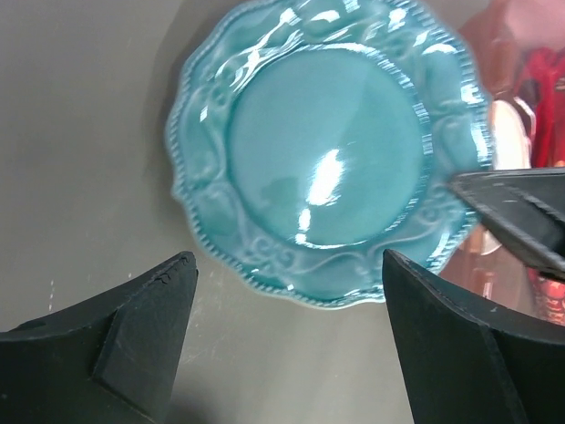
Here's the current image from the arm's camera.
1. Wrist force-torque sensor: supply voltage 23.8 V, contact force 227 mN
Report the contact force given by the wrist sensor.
227 mN
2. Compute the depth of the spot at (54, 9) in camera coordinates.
~19.6 centimeters
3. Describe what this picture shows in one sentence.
A glossy teal plate with a scalloped, beaded rim sits on a plain grey-brown surface, with dark gripper parts in the foreground and some red items at the right edge.
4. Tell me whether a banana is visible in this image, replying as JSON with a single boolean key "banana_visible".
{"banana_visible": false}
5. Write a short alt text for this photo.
Robot gripper above a decorative teal plate on a plain surface.
